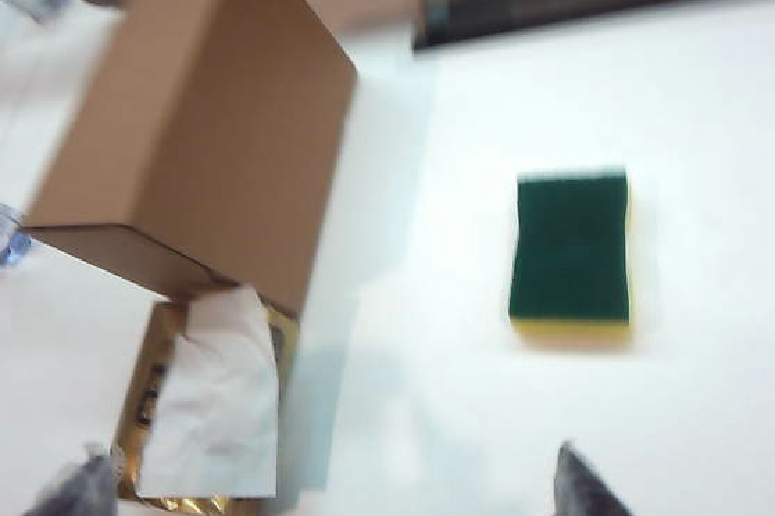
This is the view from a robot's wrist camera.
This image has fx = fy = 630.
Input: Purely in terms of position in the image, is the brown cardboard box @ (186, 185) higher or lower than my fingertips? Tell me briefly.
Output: The brown cardboard box @ (186, 185) is higher in the image.
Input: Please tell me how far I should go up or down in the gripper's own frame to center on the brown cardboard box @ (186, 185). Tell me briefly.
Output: Go 10.1 cm down.
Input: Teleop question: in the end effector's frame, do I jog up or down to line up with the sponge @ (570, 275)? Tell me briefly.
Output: It's down in the gripper's frame.
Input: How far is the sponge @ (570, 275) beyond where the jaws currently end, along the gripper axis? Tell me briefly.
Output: Around 24.6 cm to go.
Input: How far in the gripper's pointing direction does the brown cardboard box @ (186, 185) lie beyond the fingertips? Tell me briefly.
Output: 26.2 cm from the fingertips.
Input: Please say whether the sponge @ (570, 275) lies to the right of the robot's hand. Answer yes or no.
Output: Yes
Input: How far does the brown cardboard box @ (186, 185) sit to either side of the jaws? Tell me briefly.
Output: 12.1 cm left, approximately.
